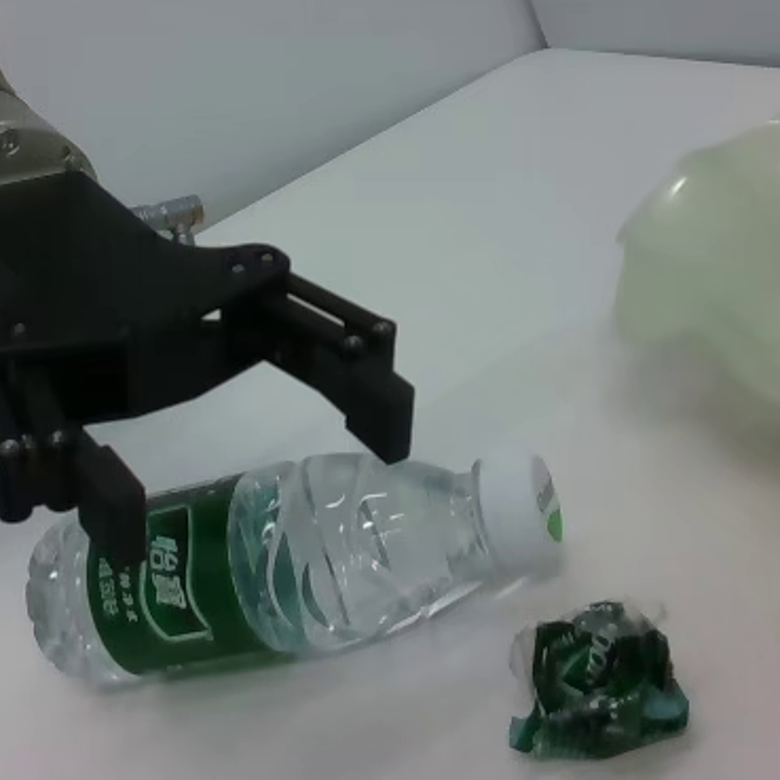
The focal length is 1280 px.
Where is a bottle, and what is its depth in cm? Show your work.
Pixel: (324, 552)
Edges: (30, 617), (557, 504)
Apparent size = sqrt((557 - 30)**2 + (617 - 504)**2) = 539 px
True size ~ 17.9 cm
Depth = focal length * true size / apparent size = 1280 * 17.9 / 539 = 42.5 cm
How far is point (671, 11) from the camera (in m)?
0.773
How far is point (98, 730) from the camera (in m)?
0.431
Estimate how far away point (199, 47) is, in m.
0.866
